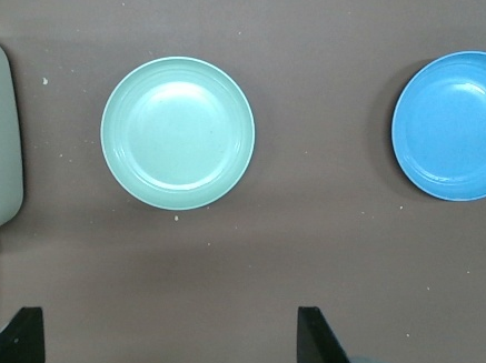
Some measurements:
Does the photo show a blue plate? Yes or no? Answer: yes
